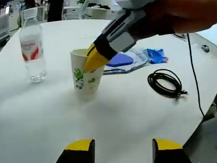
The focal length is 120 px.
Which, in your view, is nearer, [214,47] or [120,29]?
[120,29]

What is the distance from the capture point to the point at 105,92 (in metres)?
0.255

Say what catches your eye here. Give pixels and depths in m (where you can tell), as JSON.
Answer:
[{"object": "round white table", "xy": [126, 123], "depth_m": 0.198}, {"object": "clear water bottle", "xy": [33, 47]}, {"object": "coiled black cable", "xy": [167, 83]}, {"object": "blue-and-white packet", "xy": [123, 60], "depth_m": 0.367}, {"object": "white paper cup", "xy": [85, 72], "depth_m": 0.200}]

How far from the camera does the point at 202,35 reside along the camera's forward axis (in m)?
1.630

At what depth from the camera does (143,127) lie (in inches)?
7.65

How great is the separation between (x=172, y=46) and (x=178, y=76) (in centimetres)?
49.2

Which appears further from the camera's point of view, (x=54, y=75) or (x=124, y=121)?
(x=54, y=75)

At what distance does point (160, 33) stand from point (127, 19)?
6.0 cm

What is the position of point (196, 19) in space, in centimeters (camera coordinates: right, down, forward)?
(11.6, -8.9, 10.7)

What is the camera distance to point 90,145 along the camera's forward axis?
90 mm

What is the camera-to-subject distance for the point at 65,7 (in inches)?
93.67

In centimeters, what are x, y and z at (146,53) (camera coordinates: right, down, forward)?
(14.2, -10.7, 40.9)

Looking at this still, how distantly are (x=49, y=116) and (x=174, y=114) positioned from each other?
0.867 feet

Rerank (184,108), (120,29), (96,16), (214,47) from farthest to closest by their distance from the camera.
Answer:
(96,16) → (214,47) → (184,108) → (120,29)

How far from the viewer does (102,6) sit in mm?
3056

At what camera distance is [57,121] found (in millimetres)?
181

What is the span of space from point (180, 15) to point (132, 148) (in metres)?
0.213

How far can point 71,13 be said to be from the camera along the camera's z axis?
2.470m
